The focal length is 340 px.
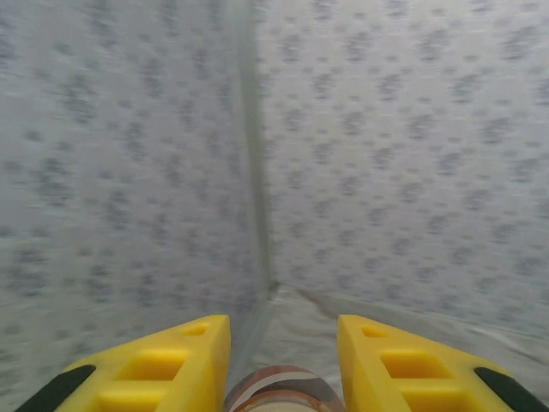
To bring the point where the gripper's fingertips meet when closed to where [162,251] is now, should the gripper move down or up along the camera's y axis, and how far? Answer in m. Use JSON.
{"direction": "down", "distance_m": 0.029}

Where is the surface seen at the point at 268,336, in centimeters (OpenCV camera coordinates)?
(-2.3, 28.4, 73.2)

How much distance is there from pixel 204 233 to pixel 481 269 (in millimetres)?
552

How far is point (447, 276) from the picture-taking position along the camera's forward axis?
0.71m

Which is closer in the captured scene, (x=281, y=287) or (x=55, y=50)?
(x=55, y=50)

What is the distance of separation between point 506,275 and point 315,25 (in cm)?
59.9

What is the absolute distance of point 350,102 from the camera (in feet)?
1.99

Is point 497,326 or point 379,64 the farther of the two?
point 497,326

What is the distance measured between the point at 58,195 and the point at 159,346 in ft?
1.04

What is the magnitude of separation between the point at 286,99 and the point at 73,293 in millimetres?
476

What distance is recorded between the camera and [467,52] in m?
0.51

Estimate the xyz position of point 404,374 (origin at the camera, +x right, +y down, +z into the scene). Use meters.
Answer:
(0.027, 0.036, 0.071)

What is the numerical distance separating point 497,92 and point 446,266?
0.35 m

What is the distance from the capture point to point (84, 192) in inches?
13.81

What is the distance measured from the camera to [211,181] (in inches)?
23.19

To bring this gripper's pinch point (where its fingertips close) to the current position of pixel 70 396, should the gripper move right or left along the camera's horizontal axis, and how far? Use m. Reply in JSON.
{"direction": "left", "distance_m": 0.035}

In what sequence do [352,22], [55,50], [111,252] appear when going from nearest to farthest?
1. [55,50]
2. [111,252]
3. [352,22]

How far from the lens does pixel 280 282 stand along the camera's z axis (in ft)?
2.92

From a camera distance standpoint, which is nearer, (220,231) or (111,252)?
(111,252)

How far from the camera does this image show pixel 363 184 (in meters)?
0.67

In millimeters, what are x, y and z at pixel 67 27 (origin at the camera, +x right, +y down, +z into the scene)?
(-198, -168, 312)

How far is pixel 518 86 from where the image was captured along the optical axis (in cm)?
50.6

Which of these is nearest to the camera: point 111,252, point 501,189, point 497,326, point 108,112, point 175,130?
point 108,112

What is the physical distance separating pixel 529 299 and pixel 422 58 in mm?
522

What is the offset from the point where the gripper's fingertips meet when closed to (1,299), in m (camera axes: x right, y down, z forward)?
(-0.240, 0.044, 0.193)

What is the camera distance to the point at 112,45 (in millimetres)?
362

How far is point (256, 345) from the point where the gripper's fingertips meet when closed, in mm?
676
